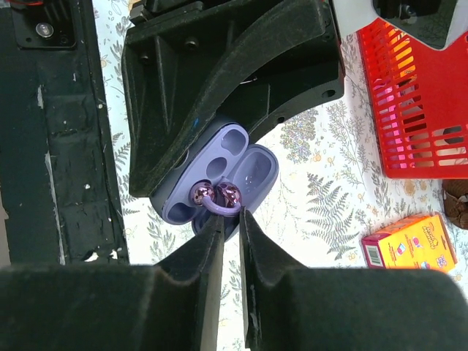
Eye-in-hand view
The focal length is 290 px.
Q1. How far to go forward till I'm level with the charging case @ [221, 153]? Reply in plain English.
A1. The charging case @ [221, 153]: 2.2 cm.

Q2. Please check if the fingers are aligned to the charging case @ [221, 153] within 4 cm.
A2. yep

